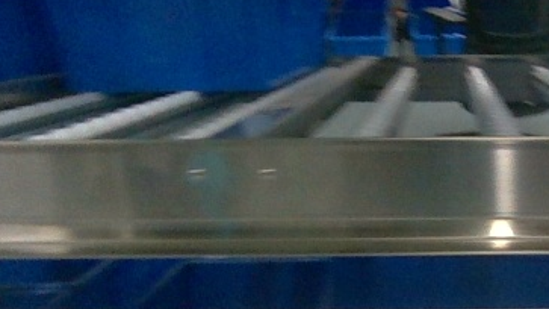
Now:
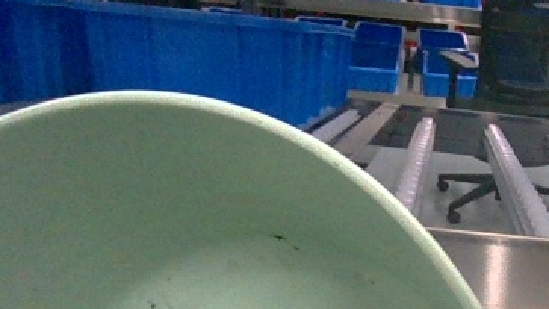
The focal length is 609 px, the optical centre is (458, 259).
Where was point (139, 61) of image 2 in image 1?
[102, 30]
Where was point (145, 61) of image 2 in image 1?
[108, 29]
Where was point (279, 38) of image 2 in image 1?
out of view
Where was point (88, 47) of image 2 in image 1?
[49, 21]
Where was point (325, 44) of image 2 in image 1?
out of view
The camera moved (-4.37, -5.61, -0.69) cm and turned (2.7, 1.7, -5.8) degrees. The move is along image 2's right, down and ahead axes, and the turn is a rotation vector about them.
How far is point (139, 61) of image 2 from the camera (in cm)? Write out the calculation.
Match in image 1: (102, 30)
Lens distortion: small
Without the rotation = (102, 30) rotated by (-2.7, -1.7, 5.8) degrees = (108, 23)
Disparity in y = 23 - 61 = -38 px
Pixels from centre = 23 - 259 = -236 px
Depth = (focal length * move down - pixels from centre * move ahead) / disparity = (609 * (-5.61) - (-236) * (-0.69)) / (-38) = (-3416.49 - 162.84) / (-38) = -3579.33 / (-38) = 94.2 cm
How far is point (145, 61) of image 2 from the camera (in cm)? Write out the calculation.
Match in image 1: (108, 29)
Lens distortion: small
Without the rotation = (108, 29) rotated by (-2.7, -1.7, 5.8) degrees = (114, 23)
Disparity in y = 23 - 61 = -38 px
Pixels from centre = 23 - 259 = -236 px
Depth = (focal length * move down - pixels from centre * move ahead) / disparity = (609 * (-5.61) - (-236) * (-0.69)) / (-38) = (-3416.49 - 162.84) / (-38) = -3579.33 / (-38) = 94.2 cm
